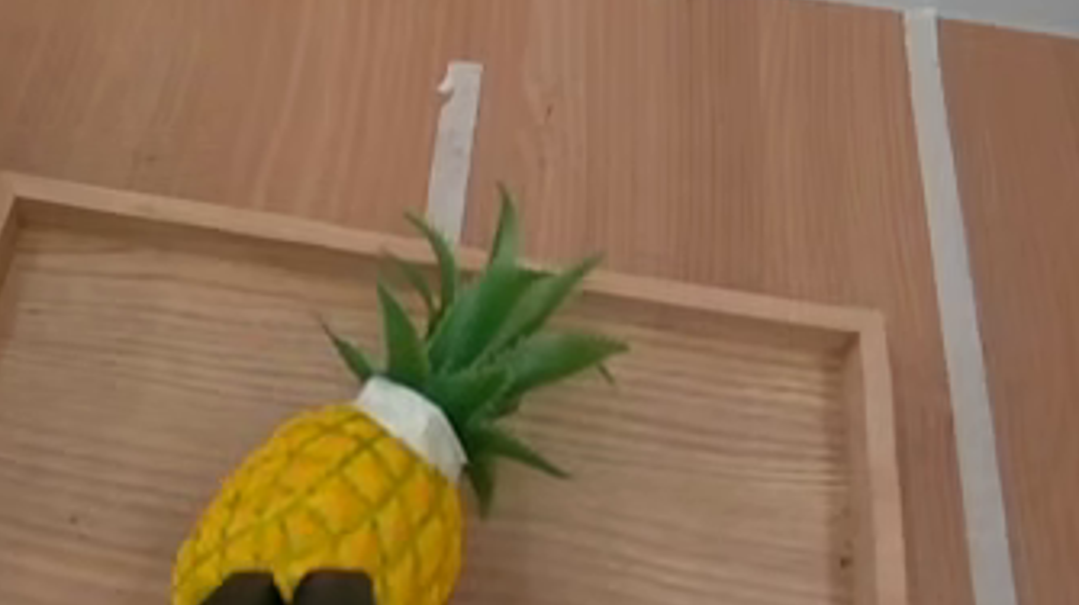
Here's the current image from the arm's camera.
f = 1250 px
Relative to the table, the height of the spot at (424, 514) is 5.7 centimetres.
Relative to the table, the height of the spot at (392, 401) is 5.8 centimetres.
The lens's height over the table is 32.0 centimetres.
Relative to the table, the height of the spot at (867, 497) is 2.0 centimetres.
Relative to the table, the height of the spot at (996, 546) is 0.0 centimetres.
